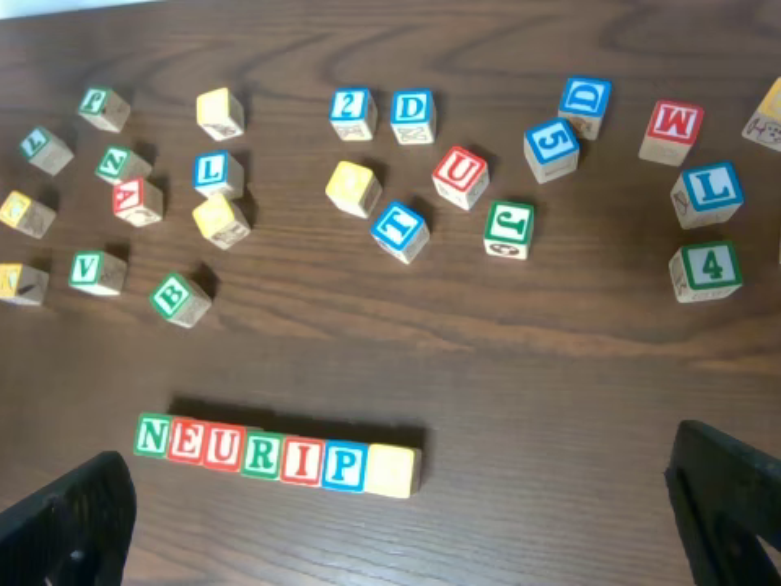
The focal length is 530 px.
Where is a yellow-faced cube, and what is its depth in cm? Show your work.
Position in the image: (352, 189)
Edge pixels: (331, 177), (376, 200)
Size in the image = √((376 - 331)² + (200 - 177)²) = 51 px
True size ≈ 3.9 cm
Depth = focal length × true size / size in the image = 530 × 3.9 / 51 = 40.5 cm
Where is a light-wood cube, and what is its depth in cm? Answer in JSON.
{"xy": [23, 212], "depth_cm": 48.7}
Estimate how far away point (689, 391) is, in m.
0.336
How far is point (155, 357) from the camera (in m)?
0.443
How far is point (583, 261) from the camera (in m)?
0.375
